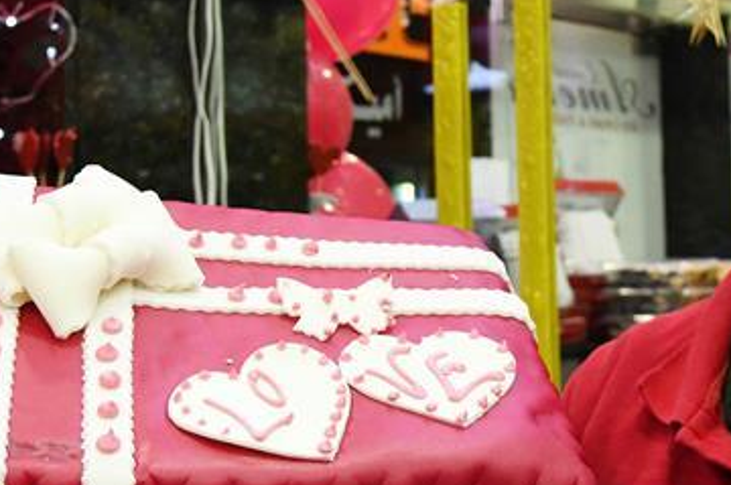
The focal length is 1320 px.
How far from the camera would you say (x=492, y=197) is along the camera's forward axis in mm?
3039

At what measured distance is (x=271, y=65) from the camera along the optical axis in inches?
139

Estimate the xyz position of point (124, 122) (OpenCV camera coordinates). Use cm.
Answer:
(-60, -30, 338)

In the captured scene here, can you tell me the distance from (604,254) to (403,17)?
0.91 meters

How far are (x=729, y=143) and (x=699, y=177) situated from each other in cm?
36

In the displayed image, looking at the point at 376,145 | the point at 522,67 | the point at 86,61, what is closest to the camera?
the point at 522,67

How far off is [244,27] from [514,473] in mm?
2591

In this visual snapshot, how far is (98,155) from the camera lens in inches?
132

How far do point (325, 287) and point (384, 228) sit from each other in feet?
0.44

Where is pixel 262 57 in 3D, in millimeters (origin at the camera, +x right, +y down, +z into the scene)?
(-267, -488, 3511)

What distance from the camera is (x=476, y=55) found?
3135 mm

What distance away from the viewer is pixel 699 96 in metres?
3.41

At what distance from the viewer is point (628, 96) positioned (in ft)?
11.4

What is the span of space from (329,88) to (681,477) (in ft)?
8.58

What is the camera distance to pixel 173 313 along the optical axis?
3.57ft

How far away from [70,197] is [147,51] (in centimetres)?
238

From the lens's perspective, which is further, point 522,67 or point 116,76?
point 116,76

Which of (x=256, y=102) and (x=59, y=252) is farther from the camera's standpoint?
(x=256, y=102)

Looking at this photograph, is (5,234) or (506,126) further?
(506,126)

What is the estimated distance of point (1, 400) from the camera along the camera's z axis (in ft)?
3.24

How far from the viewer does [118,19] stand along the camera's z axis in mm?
3368

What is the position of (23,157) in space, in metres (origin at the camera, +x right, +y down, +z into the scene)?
(-0.83, -0.21, 3.33)

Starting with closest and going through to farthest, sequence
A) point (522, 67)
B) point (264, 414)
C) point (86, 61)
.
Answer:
point (264, 414), point (522, 67), point (86, 61)
